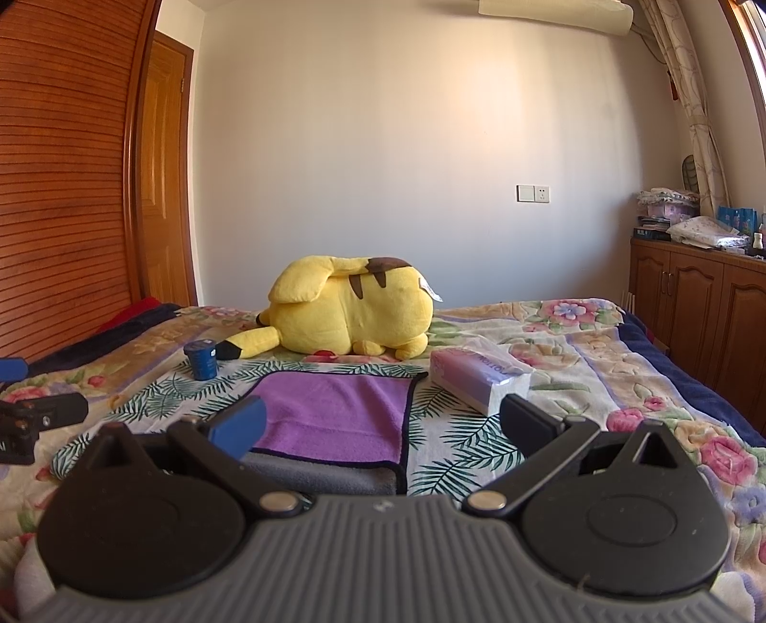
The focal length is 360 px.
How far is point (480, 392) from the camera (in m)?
0.482
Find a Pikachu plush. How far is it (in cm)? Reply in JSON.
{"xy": [360, 305], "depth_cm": 77.1}
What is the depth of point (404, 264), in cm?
80.8
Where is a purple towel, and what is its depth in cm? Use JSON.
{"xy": [349, 420], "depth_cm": 47.3}
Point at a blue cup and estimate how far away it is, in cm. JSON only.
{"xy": [200, 351], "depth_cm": 59.0}
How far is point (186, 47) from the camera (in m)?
1.468
